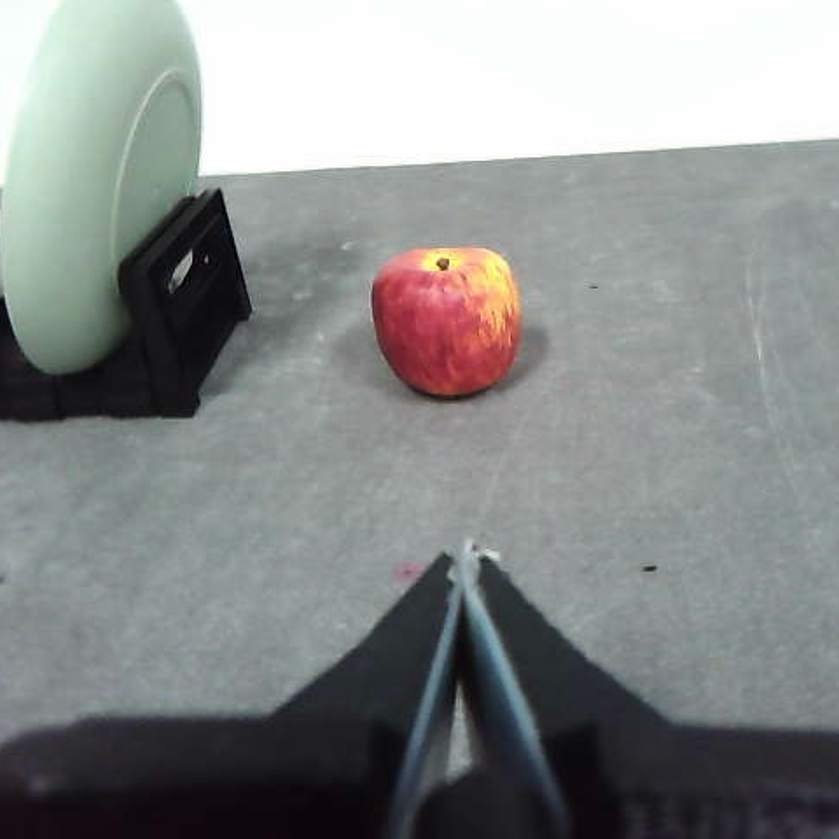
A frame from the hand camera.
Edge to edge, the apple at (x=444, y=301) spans 2.7 in.
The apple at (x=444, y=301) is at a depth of 14.1 in.
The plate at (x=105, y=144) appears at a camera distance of 12.7 in.
